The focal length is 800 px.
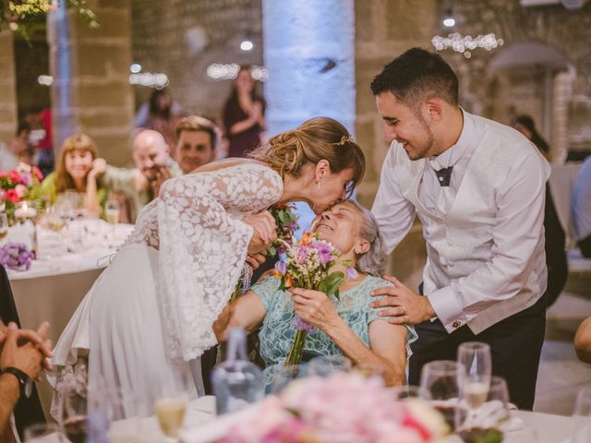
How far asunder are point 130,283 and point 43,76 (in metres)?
14.0

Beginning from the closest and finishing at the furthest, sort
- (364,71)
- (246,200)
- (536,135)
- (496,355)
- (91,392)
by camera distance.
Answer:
(91,392) → (246,200) → (496,355) → (364,71) → (536,135)

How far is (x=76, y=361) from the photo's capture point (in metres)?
2.58

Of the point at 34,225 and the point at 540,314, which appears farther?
the point at 34,225

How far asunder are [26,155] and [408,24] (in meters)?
5.77

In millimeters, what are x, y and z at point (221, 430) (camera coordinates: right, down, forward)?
(-112, 314, 1197)

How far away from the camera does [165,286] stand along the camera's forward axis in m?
2.29

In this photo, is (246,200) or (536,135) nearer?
(246,200)

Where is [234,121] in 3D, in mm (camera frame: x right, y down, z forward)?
(-761, -1242, 9883)

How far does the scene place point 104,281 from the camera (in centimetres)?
243

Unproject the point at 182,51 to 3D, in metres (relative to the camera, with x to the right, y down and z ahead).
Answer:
(-1.80, -2.71, 12.69)

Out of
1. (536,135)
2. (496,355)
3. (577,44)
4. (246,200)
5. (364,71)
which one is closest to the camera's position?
(246,200)

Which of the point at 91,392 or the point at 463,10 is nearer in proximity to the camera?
the point at 91,392

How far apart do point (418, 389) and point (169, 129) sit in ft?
31.8

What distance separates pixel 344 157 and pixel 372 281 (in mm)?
416

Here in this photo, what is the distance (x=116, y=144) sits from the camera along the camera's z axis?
768 centimetres

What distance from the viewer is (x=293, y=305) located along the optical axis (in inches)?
101

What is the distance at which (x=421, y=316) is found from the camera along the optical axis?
2.60m

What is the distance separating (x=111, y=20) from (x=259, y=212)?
543 centimetres

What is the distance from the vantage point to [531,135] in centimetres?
703

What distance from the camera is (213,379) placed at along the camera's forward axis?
140 centimetres

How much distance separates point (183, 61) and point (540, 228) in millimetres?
10622

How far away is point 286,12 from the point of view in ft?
13.3
